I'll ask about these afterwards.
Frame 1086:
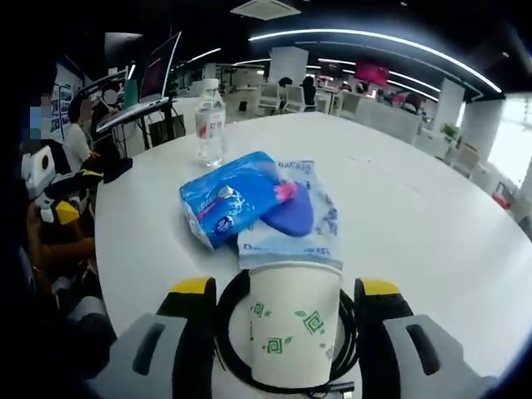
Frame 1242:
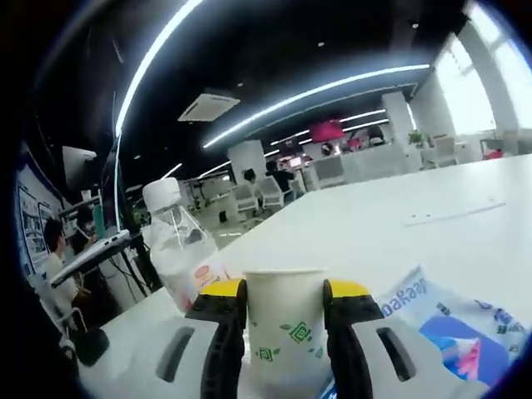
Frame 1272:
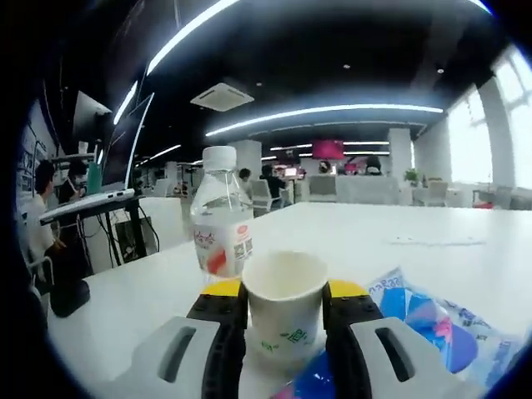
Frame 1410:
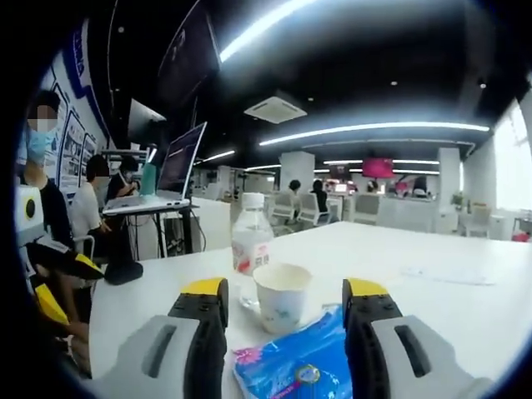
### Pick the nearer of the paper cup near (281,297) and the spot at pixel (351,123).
The paper cup near (281,297).

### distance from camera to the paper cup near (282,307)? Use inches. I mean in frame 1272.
Approx. 3.2 in.

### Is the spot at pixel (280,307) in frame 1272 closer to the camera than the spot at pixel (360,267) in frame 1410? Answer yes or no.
Yes.

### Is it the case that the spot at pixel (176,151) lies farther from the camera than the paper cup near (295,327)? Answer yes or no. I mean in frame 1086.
Yes.

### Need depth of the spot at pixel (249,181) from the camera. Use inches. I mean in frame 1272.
Approx. 130.1 in.

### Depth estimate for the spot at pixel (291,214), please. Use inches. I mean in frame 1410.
Approx. 136.4 in.

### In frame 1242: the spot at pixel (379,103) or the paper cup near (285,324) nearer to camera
The paper cup near (285,324).

